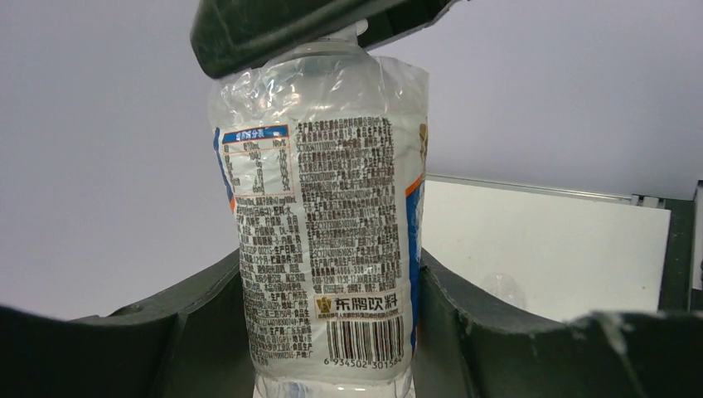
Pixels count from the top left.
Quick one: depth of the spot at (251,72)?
The spot at (251,72) sits about 8.8cm away.
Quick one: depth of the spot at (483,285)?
The spot at (483,285) sits about 62.6cm away.
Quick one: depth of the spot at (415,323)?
The spot at (415,323) sits about 9.6cm away.
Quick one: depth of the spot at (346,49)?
The spot at (346,49) sits about 9.0cm away.
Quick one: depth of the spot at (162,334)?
The spot at (162,334) sits about 6.1cm away.
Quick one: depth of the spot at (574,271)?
The spot at (574,271) sits about 59.3cm away.
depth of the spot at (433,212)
The spot at (433,212) sits about 82.2cm away.
